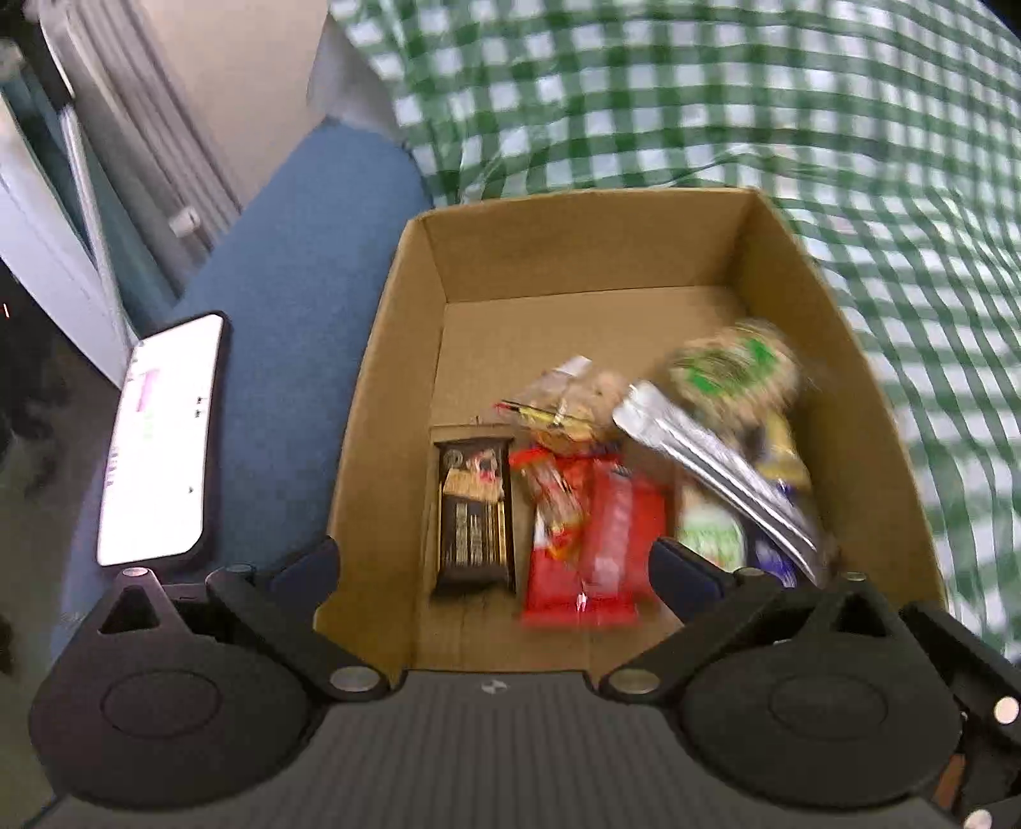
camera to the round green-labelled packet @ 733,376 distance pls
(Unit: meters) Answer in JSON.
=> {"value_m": 0.268}
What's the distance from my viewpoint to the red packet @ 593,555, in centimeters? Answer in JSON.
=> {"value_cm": 25.0}
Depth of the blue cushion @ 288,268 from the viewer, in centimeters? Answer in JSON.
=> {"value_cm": 29.8}
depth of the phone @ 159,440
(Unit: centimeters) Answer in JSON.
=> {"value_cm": 20.2}
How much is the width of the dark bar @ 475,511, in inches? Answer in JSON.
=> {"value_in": 1.8}
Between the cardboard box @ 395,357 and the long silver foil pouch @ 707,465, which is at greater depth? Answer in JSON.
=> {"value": "cardboard box"}
